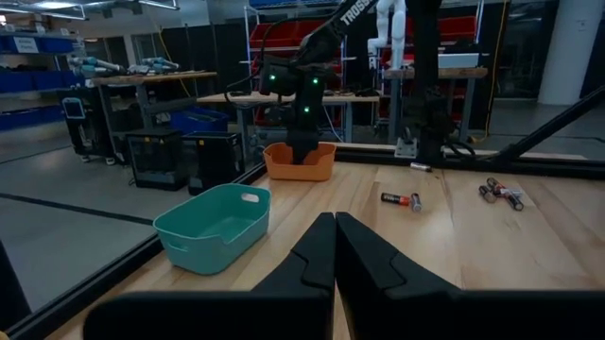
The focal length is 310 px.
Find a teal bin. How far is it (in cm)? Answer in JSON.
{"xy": [213, 227], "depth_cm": 47.1}
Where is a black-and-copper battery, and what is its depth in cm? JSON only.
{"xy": [388, 197], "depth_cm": 54.5}
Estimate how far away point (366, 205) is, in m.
0.538
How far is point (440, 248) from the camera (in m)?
0.408
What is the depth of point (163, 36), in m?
4.509
